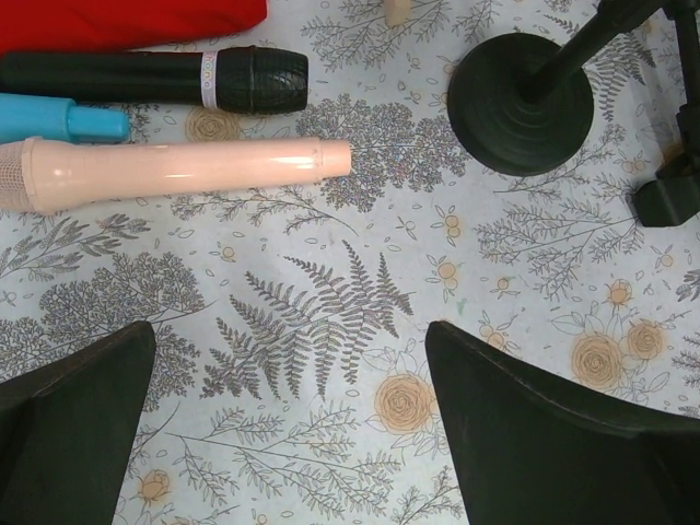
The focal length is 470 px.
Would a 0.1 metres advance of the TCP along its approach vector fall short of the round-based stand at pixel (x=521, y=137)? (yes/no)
yes
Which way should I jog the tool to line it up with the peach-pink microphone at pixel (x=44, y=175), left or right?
Left for the peach-pink microphone at pixel (x=44, y=175).
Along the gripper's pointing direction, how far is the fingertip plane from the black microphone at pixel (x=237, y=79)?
That'd be 0.206 metres.
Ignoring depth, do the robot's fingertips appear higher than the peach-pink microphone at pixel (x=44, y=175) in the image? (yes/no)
No.
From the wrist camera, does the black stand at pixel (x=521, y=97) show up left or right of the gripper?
Right, I think.
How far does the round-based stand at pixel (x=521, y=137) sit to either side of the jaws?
Around 0.162 metres right.
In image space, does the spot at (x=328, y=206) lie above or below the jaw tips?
The spot at (x=328, y=206) appears above the jaw tips in the image.
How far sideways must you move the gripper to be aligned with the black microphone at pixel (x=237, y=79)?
Approximately 0.038 metres left.
